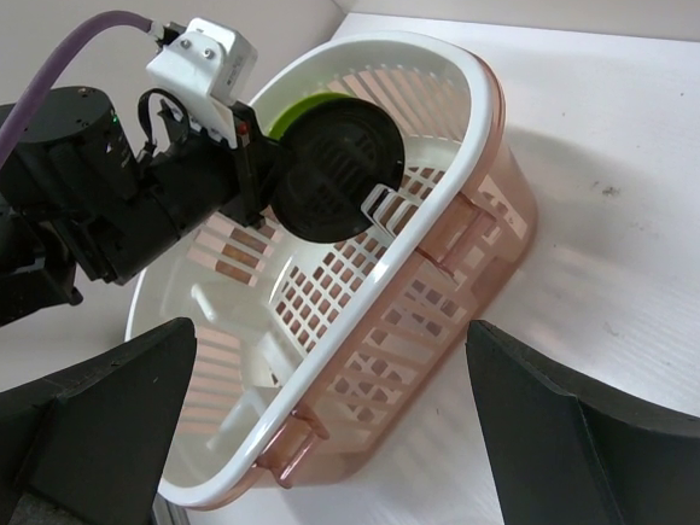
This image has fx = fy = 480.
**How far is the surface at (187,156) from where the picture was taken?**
32.1 cm.

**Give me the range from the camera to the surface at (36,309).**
29.6 cm.

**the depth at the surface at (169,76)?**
28.9 cm.

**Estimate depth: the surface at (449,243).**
29.8 cm.

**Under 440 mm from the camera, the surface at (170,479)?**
Yes.

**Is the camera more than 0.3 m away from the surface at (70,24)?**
Yes.

